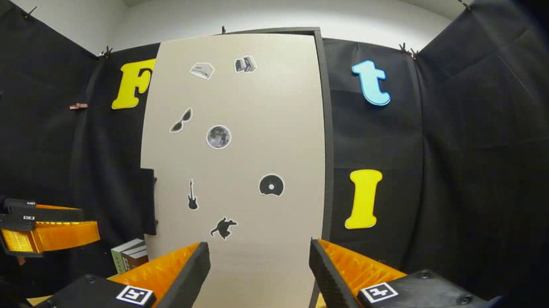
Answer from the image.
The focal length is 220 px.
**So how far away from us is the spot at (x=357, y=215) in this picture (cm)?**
approx. 81.6cm

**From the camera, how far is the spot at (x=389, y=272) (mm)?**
approx. 83mm

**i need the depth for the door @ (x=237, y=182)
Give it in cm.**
approx. 34.9cm

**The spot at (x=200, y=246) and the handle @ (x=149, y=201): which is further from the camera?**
the handle @ (x=149, y=201)

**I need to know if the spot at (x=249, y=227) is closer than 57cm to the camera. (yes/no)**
yes

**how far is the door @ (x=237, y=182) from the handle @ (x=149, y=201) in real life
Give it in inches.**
approx. 6.7in

